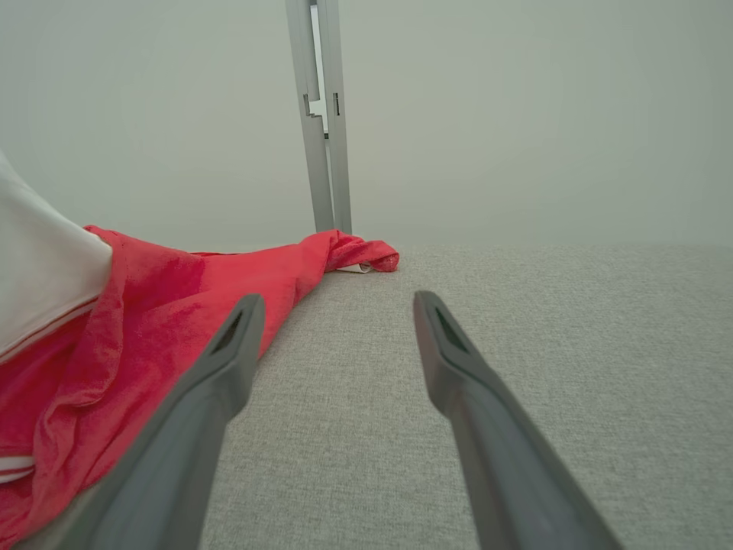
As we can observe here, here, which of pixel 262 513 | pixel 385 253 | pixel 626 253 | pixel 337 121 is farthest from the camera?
pixel 337 121

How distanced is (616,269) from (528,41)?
0.393 meters

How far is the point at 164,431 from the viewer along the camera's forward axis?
0.062 metres

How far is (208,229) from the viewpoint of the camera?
778mm

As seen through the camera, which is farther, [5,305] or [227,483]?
[227,483]

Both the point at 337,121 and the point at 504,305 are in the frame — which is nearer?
the point at 504,305

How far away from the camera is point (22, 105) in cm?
66.9

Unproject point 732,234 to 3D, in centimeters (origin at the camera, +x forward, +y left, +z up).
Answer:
(68.4, -61.9, 6.8)

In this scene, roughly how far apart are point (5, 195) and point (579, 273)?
1.318 ft

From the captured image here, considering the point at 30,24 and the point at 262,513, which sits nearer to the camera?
the point at 262,513

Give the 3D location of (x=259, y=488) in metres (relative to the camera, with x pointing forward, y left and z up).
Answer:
(0.186, 0.054, -0.108)

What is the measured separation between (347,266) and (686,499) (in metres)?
0.271

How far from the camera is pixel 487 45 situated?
57.2 cm

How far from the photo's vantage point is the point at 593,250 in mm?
395

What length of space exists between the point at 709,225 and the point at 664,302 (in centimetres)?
51.2

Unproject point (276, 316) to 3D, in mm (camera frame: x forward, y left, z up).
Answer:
(270, 65, -31)

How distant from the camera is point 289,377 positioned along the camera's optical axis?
0.246 meters

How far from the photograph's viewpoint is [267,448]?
20.3cm

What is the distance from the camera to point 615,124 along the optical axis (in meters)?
0.614

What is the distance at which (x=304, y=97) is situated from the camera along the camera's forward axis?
63.5 cm

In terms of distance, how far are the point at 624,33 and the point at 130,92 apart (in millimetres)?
802

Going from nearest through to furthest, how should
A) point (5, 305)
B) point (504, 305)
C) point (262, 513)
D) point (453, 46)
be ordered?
point (5, 305)
point (262, 513)
point (504, 305)
point (453, 46)

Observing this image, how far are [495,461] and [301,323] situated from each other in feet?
0.794
